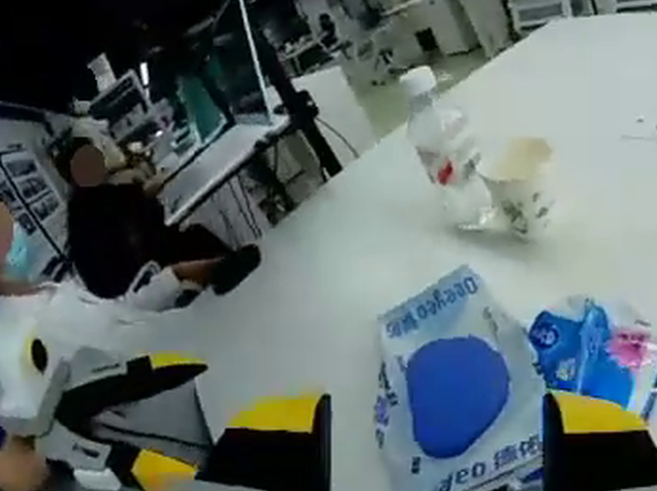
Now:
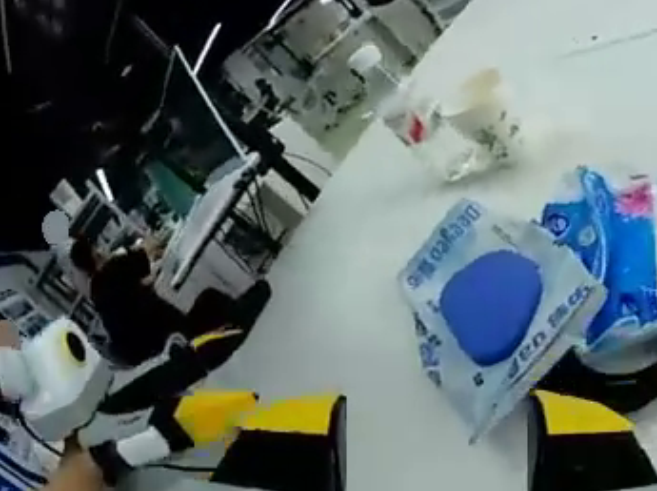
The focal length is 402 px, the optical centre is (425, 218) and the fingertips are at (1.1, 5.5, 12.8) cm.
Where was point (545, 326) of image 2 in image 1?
[489, 459]
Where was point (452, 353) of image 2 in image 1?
[402, 422]
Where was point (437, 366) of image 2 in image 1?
[385, 426]
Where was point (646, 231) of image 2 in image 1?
[626, 386]
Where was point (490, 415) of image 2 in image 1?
out of view
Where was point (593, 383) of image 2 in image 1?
out of view
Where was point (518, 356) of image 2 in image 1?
[455, 475]
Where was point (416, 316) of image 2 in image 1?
[383, 366]
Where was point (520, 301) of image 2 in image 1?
[481, 407]
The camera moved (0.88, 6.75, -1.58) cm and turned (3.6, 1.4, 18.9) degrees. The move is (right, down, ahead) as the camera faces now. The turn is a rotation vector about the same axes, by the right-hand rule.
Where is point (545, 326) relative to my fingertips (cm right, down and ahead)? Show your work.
Same point in image 1: (489, 459)
Lens distortion: too large to triangulate
Depth ~ 19.3 cm
Right of the camera ~ 6.1 cm
Down from the camera ~ 5.5 cm
Offset = (right, down, depth) - fingertips = (6.1, 5.5, 19.3) - (1.1, 5.5, 12.8) = (5.0, 0.0, 6.5) cm
Between the fingers? no
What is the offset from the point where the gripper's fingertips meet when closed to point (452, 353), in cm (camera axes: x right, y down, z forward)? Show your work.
Same point in image 1: (402, 422)
Lens distortion: too large to triangulate
Depth ~ 27.5 cm
Right of the camera ~ 1.9 cm
Down from the camera ~ 9.6 cm
Offset = (right, down, depth) - fingertips = (1.9, 9.6, 27.5) - (1.1, 5.5, 12.8) = (0.8, 4.1, 14.7) cm
Between the fingers? no
